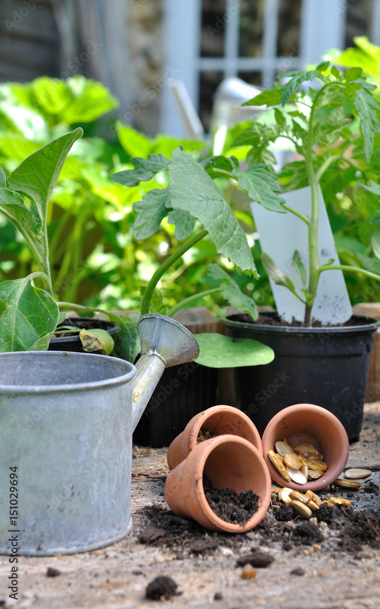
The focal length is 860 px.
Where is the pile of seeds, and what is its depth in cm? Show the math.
Pixel: (308, 501)
Edges: (278, 498), (350, 504)
Size in the image = sqrt((350 - 278)**2 + (504 - 498)**2) = 72 px
True size ~ 4.2 cm
Depth = focal length * true size / size in the image = 860 * 4.2 / 72 = 50.2 cm
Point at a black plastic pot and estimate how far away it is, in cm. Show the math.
Pixel: (176, 403)
Edges: (140, 443), (207, 368)
Size in the image = sqrt((207 - 140)**2 + (443 - 368)**2) = 101 px
True size ~ 7.1 cm
Depth = focal length * true size / size in the image = 860 * 7.1 / 101 = 60.5 cm
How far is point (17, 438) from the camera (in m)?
0.445
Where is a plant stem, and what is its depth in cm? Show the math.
Pixel: (313, 215)
Edges: (309, 325), (324, 86)
Size in the image = sqrt((324 - 309)**2 + (325 - 86)**2) = 239 px
True size ~ 17.1 cm
Depth = focal length * true size / size in the image = 860 * 17.1 / 239 = 61.5 cm
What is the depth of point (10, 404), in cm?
44.5
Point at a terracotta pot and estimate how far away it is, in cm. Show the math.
Pixel: (222, 474)
Edges: (166, 500), (265, 463)
Size in the image = sqrt((265 - 166)**2 + (500 - 463)**2) = 106 px
True size ~ 5.8 cm
Depth = focal length * true size / size in the image = 860 * 5.8 / 106 = 47.1 cm
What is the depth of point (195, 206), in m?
0.500
